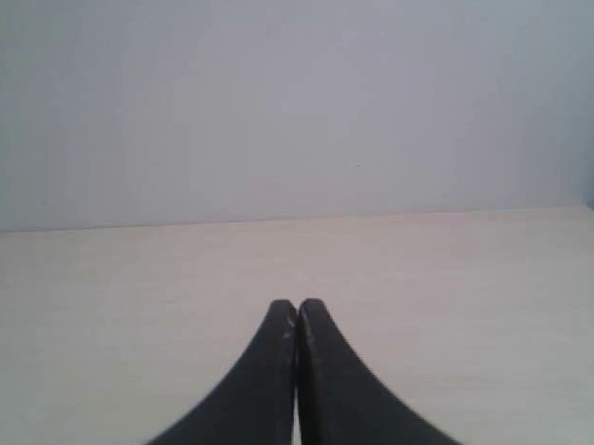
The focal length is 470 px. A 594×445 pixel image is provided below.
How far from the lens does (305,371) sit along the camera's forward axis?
0.099m

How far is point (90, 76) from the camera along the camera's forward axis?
602mm

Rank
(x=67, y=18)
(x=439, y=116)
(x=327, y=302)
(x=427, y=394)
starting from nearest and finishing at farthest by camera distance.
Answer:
1. (x=427, y=394)
2. (x=327, y=302)
3. (x=67, y=18)
4. (x=439, y=116)

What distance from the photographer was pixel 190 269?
586 mm

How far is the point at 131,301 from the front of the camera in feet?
1.732

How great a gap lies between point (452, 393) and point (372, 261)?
219 millimetres

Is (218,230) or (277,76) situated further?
(218,230)

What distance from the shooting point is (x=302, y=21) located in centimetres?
57.5

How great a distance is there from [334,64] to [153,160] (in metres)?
0.282

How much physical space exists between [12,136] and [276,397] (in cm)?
69.4

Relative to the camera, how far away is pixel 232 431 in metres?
0.067

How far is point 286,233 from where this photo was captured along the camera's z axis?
66.8 cm

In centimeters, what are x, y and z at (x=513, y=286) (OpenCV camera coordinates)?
(24.0, 7.1, 53.3)

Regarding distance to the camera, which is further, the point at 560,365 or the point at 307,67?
the point at 307,67

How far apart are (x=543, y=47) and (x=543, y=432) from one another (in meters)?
0.466

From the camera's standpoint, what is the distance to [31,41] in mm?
580

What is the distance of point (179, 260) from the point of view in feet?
2.001

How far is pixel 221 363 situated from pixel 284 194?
0.310 metres

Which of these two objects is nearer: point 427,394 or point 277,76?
point 427,394

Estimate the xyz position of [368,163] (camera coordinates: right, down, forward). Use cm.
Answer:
(10.2, -8.4, 67.0)

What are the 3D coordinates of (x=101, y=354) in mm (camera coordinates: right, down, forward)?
(-183, 124, 451)

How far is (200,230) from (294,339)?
0.602 meters

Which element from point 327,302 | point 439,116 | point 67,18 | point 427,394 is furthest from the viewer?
point 439,116
